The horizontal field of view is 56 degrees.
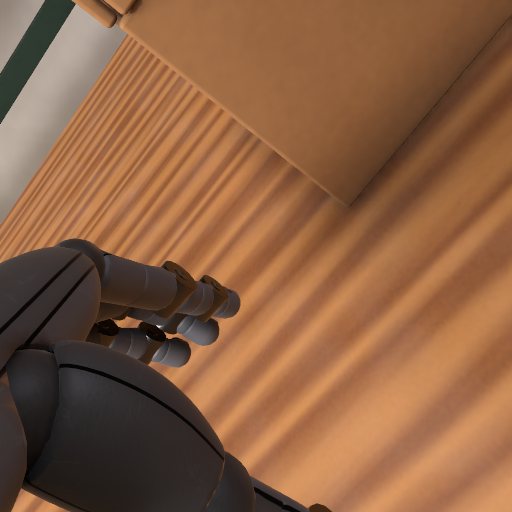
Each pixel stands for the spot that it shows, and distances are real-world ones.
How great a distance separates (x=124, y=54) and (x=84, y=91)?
6.481ft

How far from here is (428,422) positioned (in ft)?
0.641

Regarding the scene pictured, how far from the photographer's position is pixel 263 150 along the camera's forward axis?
348 millimetres

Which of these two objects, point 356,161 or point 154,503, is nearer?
point 154,503

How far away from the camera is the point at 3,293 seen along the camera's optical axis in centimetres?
8.4

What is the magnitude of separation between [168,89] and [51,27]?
1497 mm

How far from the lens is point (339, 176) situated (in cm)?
25.4

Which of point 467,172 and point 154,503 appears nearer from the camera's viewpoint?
point 154,503

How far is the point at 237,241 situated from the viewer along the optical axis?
32.8 centimetres

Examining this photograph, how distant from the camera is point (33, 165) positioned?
252.2cm

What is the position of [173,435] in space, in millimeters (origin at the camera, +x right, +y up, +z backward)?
(-14, -30, -80)

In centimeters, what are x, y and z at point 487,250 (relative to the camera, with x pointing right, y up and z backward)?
(9.8, 0.2, -20.6)

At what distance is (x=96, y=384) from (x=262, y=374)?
7.80 inches

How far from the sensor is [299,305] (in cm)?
26.7

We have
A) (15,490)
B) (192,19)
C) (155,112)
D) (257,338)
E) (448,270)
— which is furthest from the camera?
(155,112)

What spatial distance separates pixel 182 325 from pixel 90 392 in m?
0.106

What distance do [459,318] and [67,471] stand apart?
0.173 meters

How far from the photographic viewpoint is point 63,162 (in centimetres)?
66.1

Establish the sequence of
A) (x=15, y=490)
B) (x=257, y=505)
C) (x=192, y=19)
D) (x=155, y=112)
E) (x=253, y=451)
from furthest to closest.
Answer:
(x=155, y=112) > (x=253, y=451) > (x=192, y=19) > (x=257, y=505) > (x=15, y=490)

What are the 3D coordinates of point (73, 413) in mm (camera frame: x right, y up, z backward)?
(-27, -23, -72)

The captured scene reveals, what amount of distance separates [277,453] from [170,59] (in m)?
0.186

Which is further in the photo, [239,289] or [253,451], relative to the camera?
[239,289]

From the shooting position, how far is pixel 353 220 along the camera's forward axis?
0.866 ft
